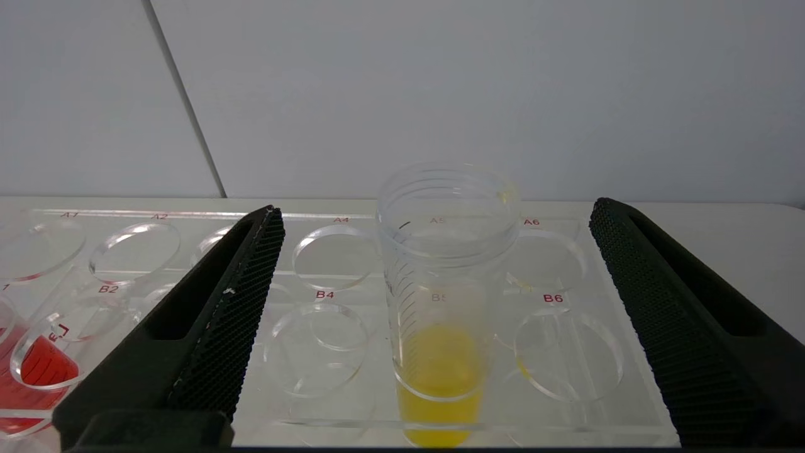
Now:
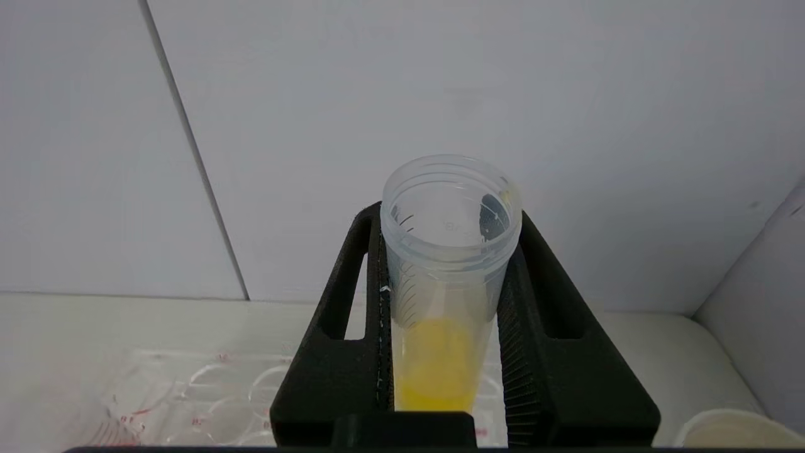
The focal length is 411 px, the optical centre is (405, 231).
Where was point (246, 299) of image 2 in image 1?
[223, 197]
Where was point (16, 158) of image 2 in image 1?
out of view
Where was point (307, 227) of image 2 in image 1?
[288, 68]
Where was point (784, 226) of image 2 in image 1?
out of view
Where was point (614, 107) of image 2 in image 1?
out of view
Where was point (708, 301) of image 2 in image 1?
out of view
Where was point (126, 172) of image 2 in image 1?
out of view
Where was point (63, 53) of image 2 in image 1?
out of view
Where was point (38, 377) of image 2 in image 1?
out of view
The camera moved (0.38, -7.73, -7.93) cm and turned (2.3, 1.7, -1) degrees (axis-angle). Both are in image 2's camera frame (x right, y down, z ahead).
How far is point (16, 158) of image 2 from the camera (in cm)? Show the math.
In image 1: out of view, so can't triangulate
Depth by eye ≈ 26.9 cm
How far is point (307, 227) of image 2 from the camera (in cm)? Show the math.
In image 1: (288, 68)
Lens distortion: small
With the camera's turn undone = (288, 68) rotated by (-2.3, -1.7, 1) degrees = (279, 83)
Parallax in y = 83 - 227 = -144 px
Pixels from centre = 83 - 231 = -148 px
Depth = (focal length × move down - pixels from centre × move ahead) / parallax = (411 × (-7.73) - (-148) × (-7.93)) / (-144) = (-3177.03 - 1173.64) / (-144) = -4350.67 / (-144) = 30.2 cm
